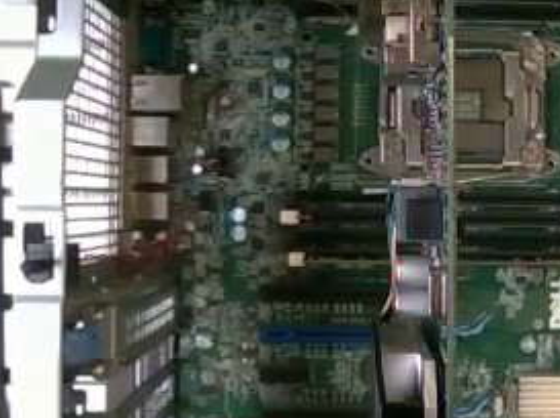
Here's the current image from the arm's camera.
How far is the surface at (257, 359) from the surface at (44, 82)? 19.3 cm.
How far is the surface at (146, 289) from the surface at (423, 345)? 20.9 cm.
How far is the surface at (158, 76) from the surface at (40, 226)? 13.8 cm.
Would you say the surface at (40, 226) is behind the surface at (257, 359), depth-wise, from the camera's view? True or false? False.
